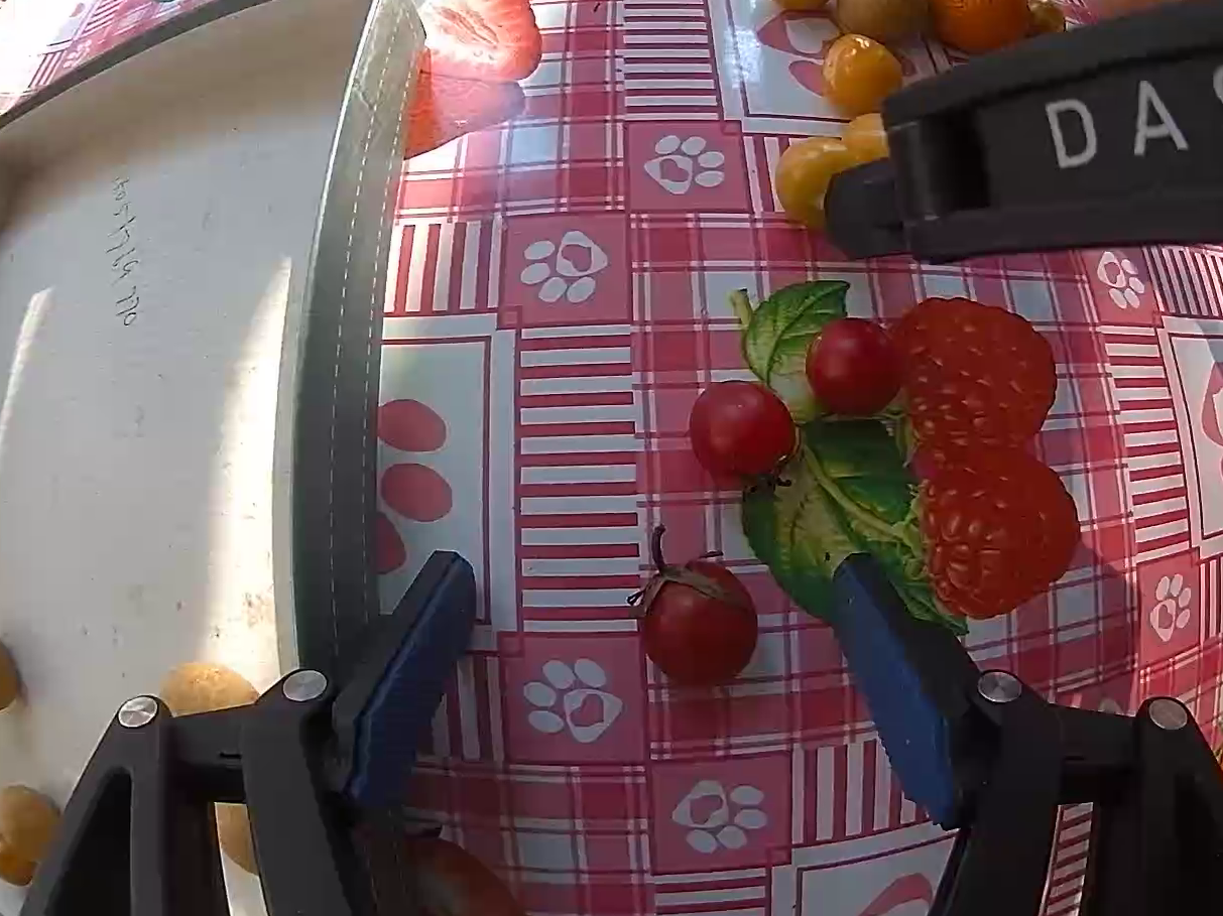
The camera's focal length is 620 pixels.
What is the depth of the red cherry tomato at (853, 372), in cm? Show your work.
Physical span ≈ 1.9 cm
Opposite edges: (853, 318), (853, 414)
Apparent span = 414 - 318 = 96 px
Distance = focal length × physical span / apparent span = 620 × 1.9 / 96 = 12.3 cm
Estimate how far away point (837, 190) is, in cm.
12.3
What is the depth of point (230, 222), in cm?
13.6
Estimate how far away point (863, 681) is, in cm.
9.6
